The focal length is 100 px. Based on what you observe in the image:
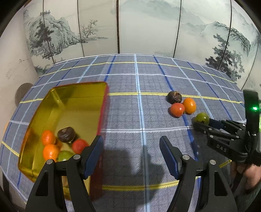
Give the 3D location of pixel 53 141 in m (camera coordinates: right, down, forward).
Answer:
(-0.154, 0.062, 0.151)

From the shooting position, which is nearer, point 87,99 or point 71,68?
point 87,99

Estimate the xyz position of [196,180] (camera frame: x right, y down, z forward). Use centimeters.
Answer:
(12.1, 12.9, 12.0)

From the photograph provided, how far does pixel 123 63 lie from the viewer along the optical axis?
39.5 cm

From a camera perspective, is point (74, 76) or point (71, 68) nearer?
point (74, 76)

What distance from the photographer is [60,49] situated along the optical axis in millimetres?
829

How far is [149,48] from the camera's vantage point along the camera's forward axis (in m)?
0.730

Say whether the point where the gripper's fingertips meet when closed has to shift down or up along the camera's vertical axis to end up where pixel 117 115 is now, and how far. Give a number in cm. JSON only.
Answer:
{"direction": "up", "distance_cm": 2.4}

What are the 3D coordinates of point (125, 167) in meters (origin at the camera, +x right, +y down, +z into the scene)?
(-0.008, 0.096, 0.147)

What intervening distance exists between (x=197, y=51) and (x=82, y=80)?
3.063 feet

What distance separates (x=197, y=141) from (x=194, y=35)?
2.899 feet

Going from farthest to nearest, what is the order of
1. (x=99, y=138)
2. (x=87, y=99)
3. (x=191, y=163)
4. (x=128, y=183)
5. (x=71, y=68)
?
1. (x=71, y=68)
2. (x=87, y=99)
3. (x=128, y=183)
4. (x=99, y=138)
5. (x=191, y=163)

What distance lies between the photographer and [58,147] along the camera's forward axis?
0.524 feet

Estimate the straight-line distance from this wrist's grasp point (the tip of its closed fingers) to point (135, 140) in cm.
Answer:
5.5

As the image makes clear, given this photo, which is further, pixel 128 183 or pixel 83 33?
pixel 83 33

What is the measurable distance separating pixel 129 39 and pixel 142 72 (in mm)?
555

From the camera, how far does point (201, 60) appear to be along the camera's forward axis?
2.209 ft

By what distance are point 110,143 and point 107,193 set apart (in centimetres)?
9.3

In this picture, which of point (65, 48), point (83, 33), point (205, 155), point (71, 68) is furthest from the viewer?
point (65, 48)

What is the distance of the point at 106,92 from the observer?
0.203m

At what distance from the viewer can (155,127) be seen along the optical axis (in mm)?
199

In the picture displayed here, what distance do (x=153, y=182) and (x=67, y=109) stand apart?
10.08 inches

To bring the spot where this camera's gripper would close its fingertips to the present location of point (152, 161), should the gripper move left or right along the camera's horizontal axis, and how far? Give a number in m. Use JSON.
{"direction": "right", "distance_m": 0.038}

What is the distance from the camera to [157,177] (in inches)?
5.29

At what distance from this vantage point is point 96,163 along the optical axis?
0.081 metres

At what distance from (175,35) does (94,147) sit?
933mm

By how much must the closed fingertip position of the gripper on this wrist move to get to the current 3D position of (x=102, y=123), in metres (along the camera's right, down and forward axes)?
(-0.046, -0.013, 0.029)
